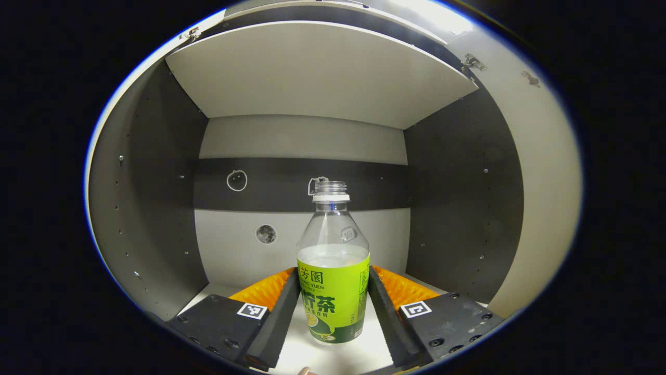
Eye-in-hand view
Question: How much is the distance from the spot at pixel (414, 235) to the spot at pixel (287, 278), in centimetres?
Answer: 33.8 centimetres or so.

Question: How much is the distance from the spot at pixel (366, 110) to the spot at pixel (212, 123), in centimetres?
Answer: 35.6 centimetres or so.

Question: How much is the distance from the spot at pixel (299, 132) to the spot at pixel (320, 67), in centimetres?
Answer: 16.8 centimetres or so.

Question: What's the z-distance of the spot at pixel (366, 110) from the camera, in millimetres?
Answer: Looks like 319 millimetres.

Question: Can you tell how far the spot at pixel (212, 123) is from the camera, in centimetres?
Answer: Somewhere near 28.6 centimetres.

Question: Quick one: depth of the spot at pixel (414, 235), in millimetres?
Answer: Estimated at 357 millimetres.

